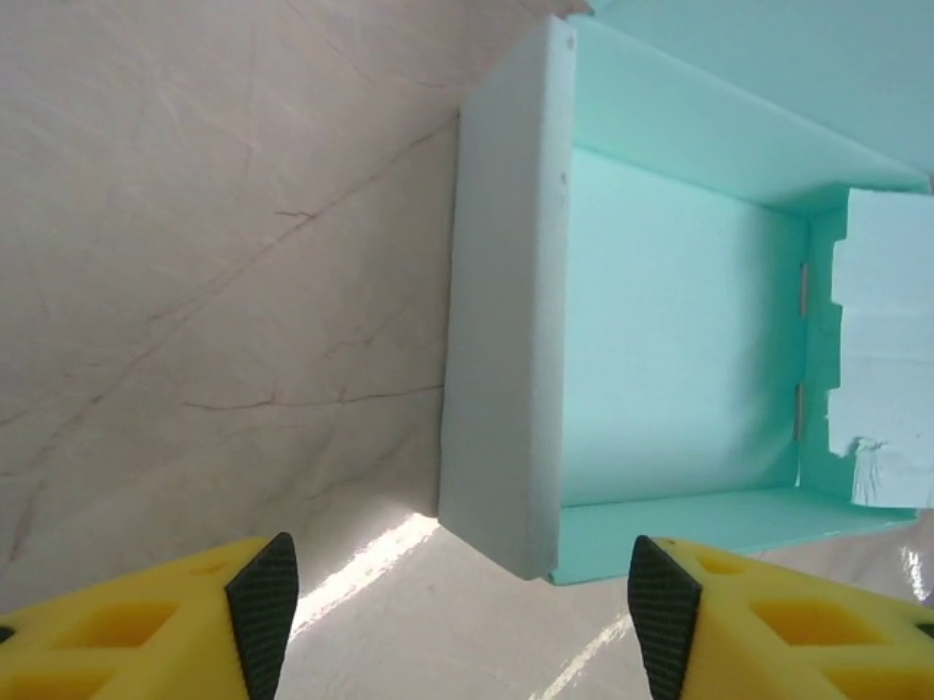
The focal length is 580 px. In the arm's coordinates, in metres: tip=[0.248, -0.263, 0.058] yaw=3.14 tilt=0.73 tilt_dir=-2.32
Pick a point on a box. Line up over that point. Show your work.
Box: pixel (650, 218)
Spot straight below the gripper: (370, 520)
Offset right in the image ≈ 0.087 m
Offset up in the image ≈ 0.078 m
Image right, in the arm's axes = (cos(yaw), sin(yaw)) = (cos(3.14), sin(3.14)) = (-1.000, 0.002)
Image up, in the arm's axes = (-sin(yaw), cos(yaw)) = (-0.002, -1.000)
Move = offset right × image right + offset up × image up = 0.087 × (-1.000, 0.002) + 0.078 × (-0.002, -1.000) = (-0.087, -0.078) m
New position = tip + move = (0.248, -0.263) + (-0.087, -0.078) = (0.161, -0.341) m
Length of the move = √((-0.087)² + (-0.078)²) = 0.117 m
Already lined up (within 0.02 m)? 0.117 ≥ 0.02, so no
